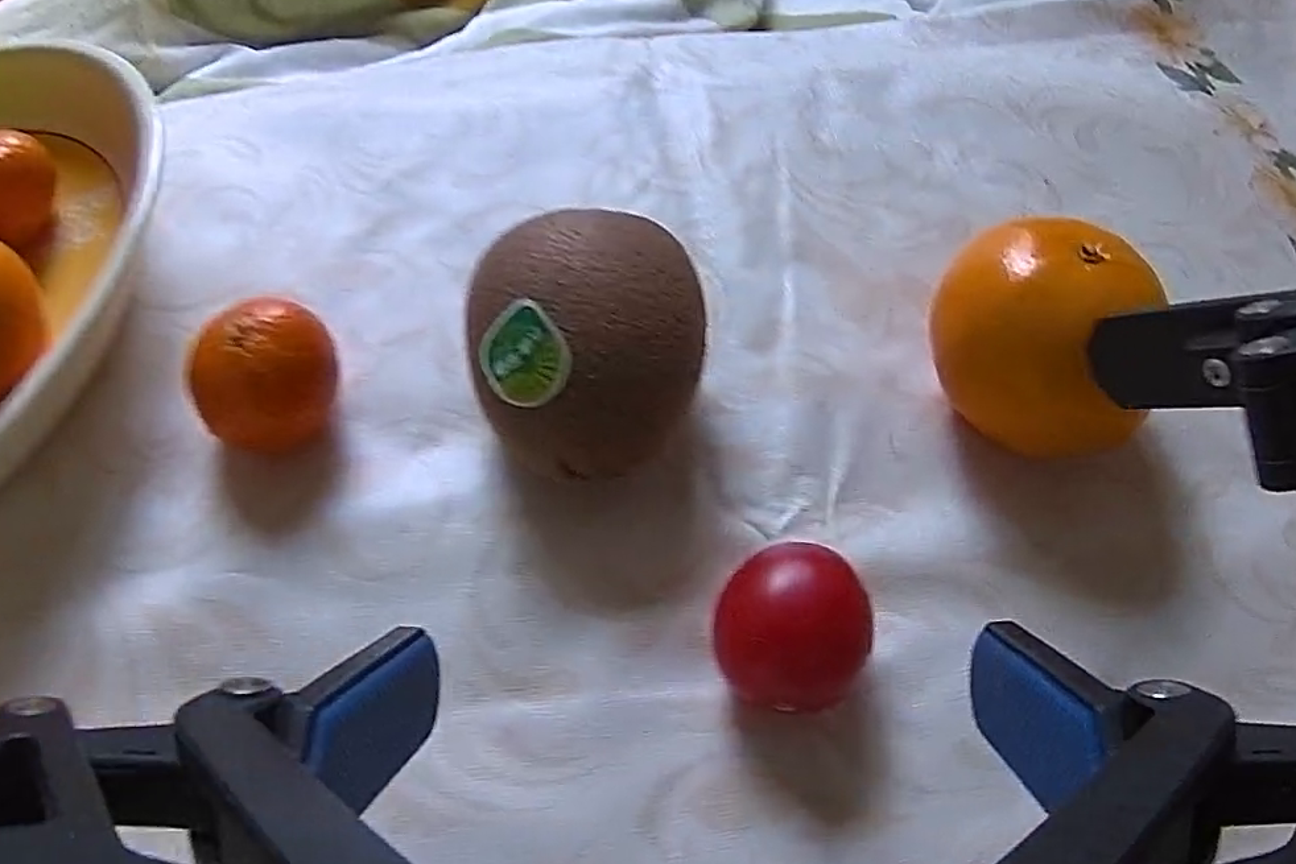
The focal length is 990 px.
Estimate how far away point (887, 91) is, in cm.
29.7
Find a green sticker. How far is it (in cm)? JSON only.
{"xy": [524, 355], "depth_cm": 18.9}
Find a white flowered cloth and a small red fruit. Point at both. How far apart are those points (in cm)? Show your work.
White flowered cloth: pixel (838, 128), depth: about 28.4 cm
Small red fruit: pixel (791, 625), depth: about 17.3 cm
Gap across the image: about 12.6 cm
Depth gap = 28.4 - 17.3 = 11.1 cm
Straight-line distance = sqrt(gap across the image^2 + depth gap^2) = sqrt(12.6^2 + 11.1^2) = 16.8 cm
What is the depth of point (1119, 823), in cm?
7.3
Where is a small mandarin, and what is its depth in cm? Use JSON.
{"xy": [263, 371], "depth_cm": 19.4}
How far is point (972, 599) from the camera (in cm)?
20.1
